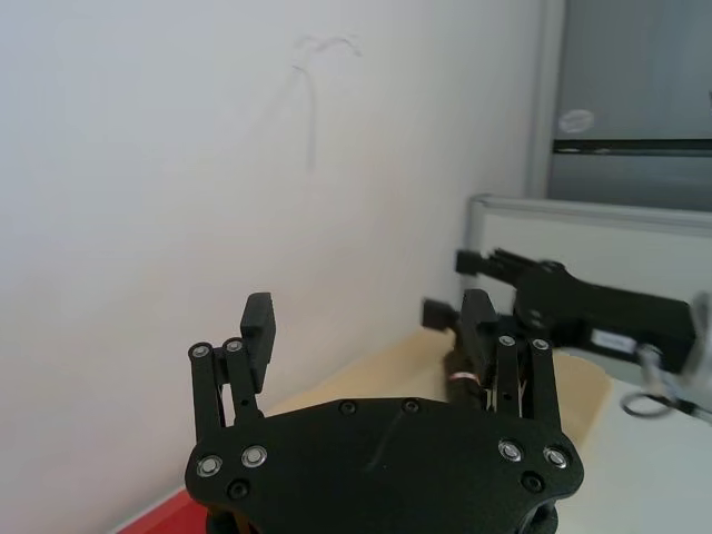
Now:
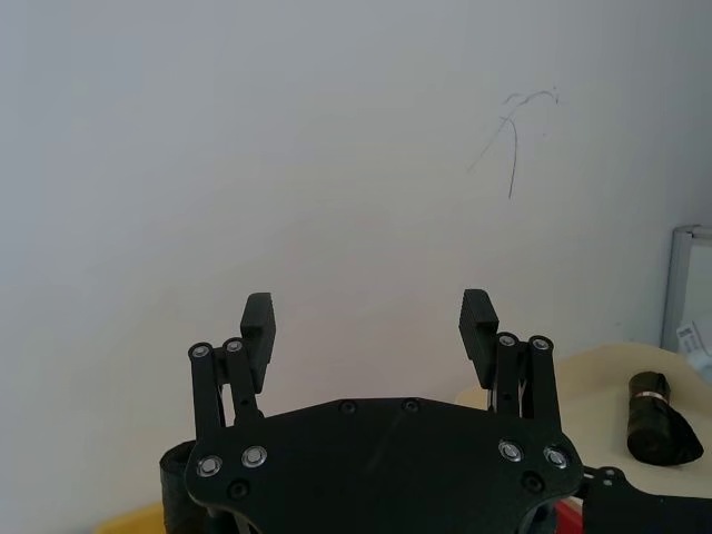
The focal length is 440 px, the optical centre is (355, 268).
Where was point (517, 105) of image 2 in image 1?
[313, 51]
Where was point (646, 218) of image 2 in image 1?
[447, 189]
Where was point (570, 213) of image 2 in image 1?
[377, 184]
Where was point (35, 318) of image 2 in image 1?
out of view
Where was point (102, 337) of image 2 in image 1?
out of view
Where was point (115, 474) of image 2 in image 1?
out of view
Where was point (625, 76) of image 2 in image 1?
[424, 35]
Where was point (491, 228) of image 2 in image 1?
[291, 205]
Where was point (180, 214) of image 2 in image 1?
out of view
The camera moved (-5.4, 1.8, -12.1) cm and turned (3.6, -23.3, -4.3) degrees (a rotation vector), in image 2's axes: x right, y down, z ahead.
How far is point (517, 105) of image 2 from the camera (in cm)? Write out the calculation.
In image 1: (313, 51)
Lens distortion: small
Without the rotation = (313, 51) rotated by (-3.6, 23.3, 4.3) degrees = (511, 79)
Disparity in y = 79 − 105 = -26 px
Pixels from centre = 79 − 268 = -189 px
Depth = (focal length × move down − pixels from centre × move ahead) / disparity = (440 × 1.8 − (-189) × (-12.1)) / (-26) = (792 − 2286.9) / (-26) = -1494.9 / (-26) = 57.5 cm
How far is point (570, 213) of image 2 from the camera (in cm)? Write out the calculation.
In image 1: (377, 184)
Lens distortion: small
Without the rotation = (377, 184) rotated by (-3.6, 23.3, 4.3) degrees = (576, 214)
Disparity in x = 576 − 570 = 6 px, too small to triangulate
Depth ≈ 67.9 cm
